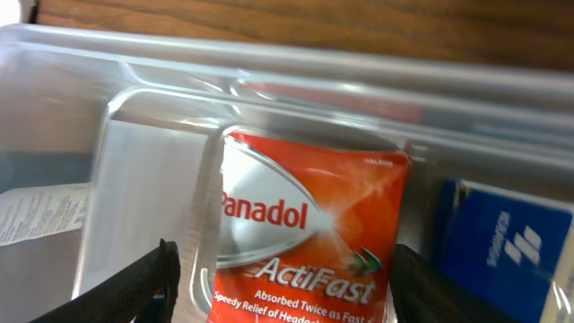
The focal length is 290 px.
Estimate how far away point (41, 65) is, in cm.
20.8
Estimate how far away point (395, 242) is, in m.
0.10
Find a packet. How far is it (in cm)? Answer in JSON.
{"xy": [311, 197], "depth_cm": 9.8}
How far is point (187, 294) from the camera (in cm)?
16.4
